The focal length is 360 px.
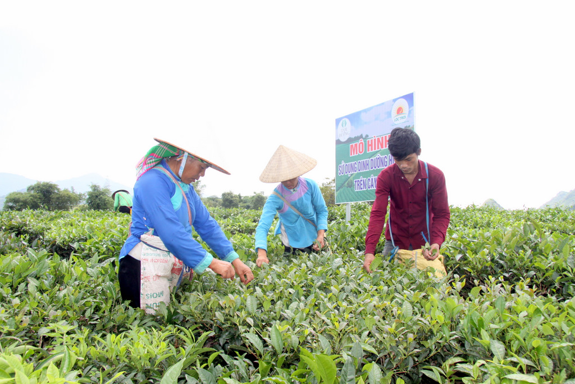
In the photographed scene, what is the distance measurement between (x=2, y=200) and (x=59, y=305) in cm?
4985

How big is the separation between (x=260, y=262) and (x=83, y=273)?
4.62 ft

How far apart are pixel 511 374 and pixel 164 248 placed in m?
2.02

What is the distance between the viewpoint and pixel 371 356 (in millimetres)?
1745

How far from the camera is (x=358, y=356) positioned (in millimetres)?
1567

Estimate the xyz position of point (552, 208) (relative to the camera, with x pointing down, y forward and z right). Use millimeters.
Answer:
(350, 7469, 5508)

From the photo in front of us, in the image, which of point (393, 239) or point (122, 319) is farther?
point (393, 239)

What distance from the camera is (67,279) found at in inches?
107

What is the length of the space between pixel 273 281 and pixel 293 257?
85 cm

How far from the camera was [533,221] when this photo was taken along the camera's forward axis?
3.33 meters

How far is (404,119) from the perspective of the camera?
5754mm

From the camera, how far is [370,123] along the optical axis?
637 centimetres

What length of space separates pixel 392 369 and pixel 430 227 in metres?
1.85

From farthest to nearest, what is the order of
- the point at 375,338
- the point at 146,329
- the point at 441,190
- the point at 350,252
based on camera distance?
the point at 350,252 > the point at 441,190 > the point at 146,329 > the point at 375,338

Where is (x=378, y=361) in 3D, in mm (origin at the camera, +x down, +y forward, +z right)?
(827, 1754, 445)

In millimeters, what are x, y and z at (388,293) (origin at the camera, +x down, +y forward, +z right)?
(662, 2355, 664)

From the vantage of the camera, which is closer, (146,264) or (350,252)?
(146,264)

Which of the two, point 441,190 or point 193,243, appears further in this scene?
point 441,190

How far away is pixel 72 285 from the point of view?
8.71 ft

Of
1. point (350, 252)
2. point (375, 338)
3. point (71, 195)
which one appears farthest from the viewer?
point (71, 195)

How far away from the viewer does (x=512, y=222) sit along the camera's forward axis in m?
5.25

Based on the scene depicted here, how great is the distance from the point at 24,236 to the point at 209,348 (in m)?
5.56

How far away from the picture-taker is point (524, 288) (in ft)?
7.57
